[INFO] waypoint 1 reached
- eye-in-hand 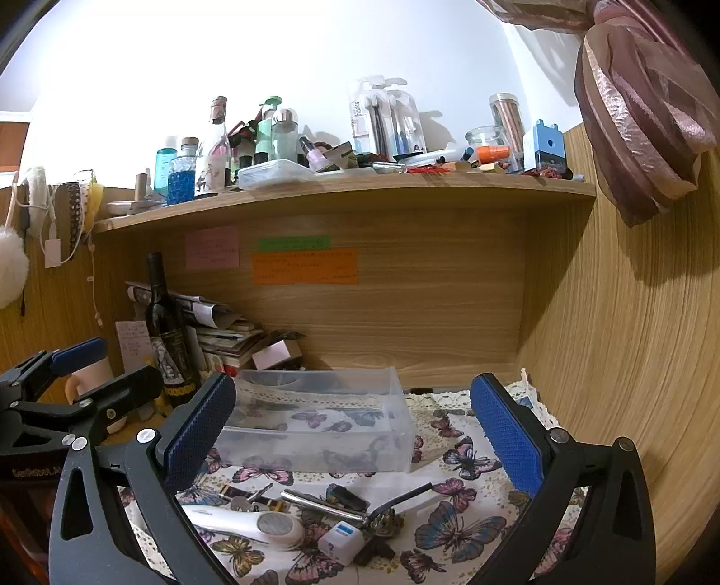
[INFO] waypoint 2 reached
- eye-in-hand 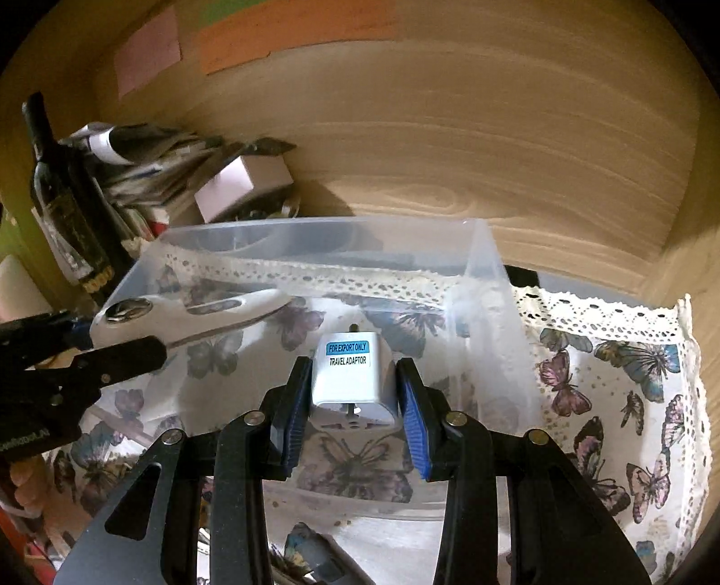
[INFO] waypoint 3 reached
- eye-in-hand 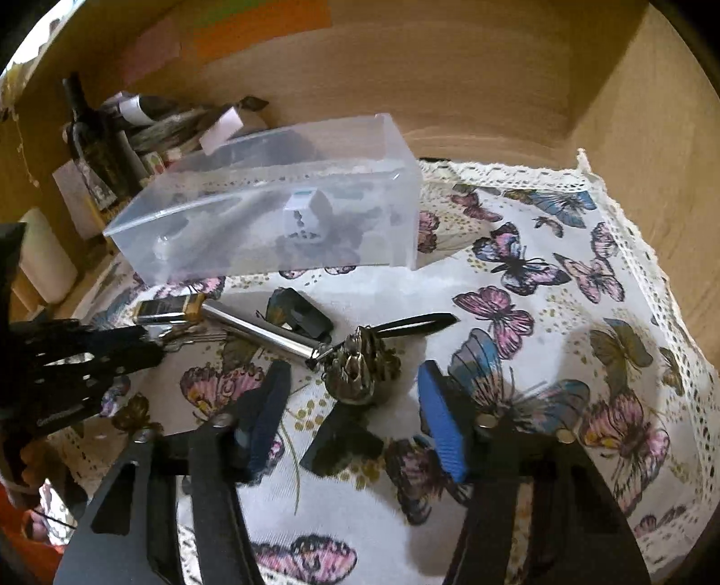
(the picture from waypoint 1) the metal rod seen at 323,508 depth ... 9 inches.
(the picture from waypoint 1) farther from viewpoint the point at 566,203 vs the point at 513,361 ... The point at 513,361.
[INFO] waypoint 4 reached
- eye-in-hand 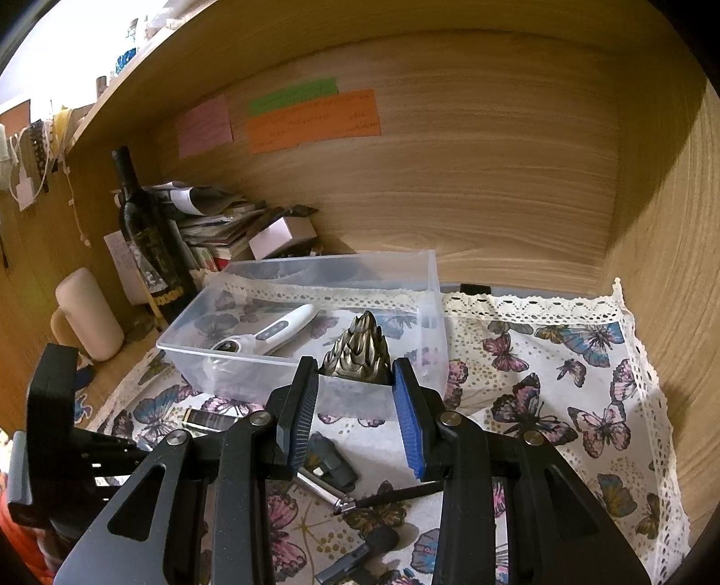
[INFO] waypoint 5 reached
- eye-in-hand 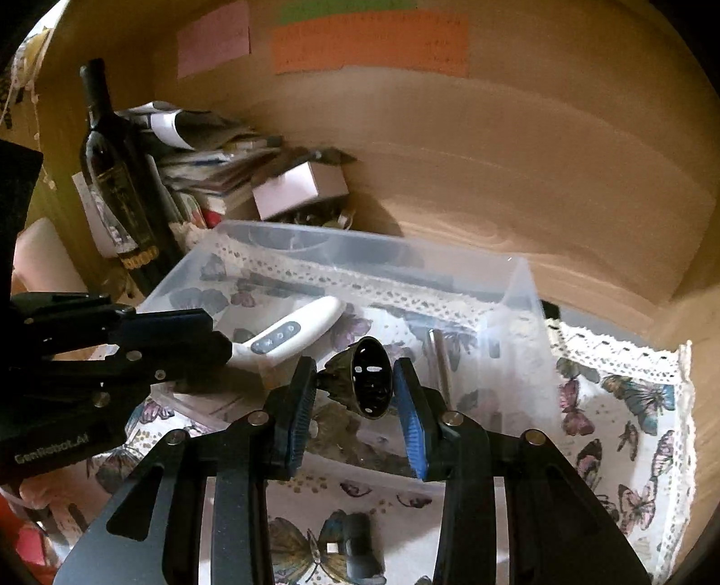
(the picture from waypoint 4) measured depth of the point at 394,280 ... 13 inches.
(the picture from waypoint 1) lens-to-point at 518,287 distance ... 18 inches.
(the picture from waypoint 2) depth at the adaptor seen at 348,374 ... 4 inches.
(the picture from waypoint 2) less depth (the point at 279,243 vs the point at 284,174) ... The point at 279,243.
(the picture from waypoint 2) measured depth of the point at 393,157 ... 9 inches.
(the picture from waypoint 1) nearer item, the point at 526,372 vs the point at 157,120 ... The point at 526,372.
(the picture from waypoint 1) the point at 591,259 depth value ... 10 inches.
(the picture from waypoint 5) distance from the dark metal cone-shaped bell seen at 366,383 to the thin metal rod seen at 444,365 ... 4 inches.
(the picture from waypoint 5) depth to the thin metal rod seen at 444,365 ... 7 inches.
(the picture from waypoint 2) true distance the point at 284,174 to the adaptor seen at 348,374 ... 9 inches.
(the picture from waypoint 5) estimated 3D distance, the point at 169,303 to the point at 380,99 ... 10 inches.
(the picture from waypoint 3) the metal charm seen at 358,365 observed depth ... 5 inches.
